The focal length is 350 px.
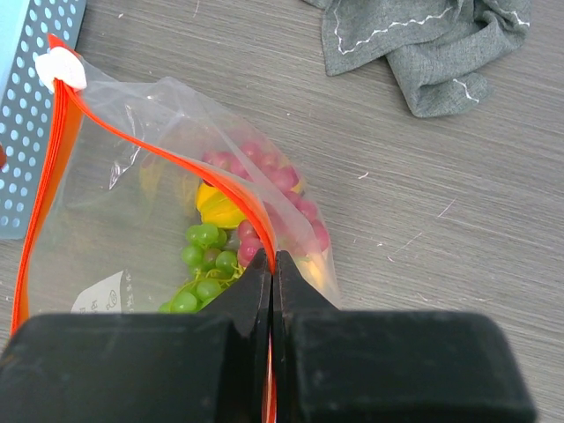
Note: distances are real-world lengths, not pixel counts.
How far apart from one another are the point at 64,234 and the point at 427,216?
364 millimetres

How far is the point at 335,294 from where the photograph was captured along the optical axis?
0.329 m

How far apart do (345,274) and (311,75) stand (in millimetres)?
214

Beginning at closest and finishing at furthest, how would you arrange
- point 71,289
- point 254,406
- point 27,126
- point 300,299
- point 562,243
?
point 254,406 < point 300,299 < point 27,126 < point 71,289 < point 562,243

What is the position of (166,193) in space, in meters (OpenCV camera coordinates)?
(-0.111, -0.022, 0.348)

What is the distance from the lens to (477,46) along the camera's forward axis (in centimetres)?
33.7

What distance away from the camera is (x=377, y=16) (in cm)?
34.5

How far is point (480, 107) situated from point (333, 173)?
0.181m

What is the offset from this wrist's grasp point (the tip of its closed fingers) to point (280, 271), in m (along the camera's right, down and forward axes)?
(0.003, 0.001, -0.036)

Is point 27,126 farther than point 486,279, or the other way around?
point 486,279

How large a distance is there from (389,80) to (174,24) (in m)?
0.243

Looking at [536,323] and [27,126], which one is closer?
[27,126]

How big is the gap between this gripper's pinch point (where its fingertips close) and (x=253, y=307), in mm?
65

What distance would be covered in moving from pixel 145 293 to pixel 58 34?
0.263 meters

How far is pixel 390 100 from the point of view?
37.2cm

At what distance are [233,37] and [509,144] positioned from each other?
0.322 meters

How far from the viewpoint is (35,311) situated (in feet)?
1.070

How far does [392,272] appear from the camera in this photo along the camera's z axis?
13.55 inches

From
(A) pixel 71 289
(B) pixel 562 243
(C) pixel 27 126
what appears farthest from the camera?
(B) pixel 562 243

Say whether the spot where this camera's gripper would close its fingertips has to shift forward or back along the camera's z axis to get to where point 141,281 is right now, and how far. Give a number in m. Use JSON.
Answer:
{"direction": "forward", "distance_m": 0.184}

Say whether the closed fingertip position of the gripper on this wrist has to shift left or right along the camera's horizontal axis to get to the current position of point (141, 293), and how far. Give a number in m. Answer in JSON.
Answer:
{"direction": "left", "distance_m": 0.129}

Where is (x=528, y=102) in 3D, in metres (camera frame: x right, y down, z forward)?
(0.277, -0.124, 0.378)

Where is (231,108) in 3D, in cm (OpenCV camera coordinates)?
(-4.8, -11.2, 36.4)

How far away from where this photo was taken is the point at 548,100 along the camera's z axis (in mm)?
379

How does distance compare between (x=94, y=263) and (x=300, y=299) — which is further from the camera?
(x=94, y=263)

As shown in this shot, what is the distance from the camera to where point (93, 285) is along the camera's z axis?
0.332m

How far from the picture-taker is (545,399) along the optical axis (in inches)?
13.04
